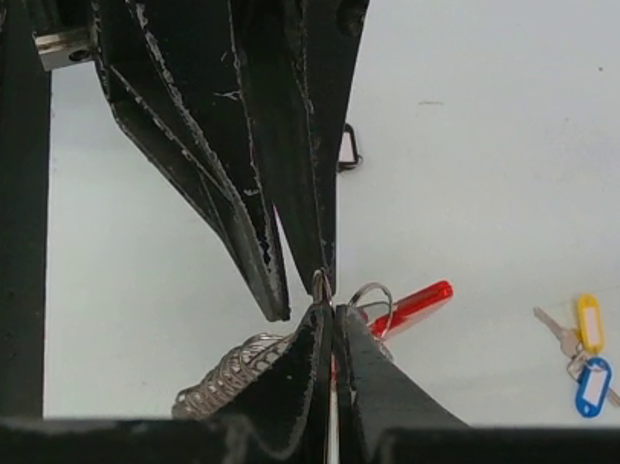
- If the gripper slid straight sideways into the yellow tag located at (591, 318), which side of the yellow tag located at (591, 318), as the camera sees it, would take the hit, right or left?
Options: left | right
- left
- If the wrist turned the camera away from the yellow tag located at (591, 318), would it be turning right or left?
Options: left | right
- left
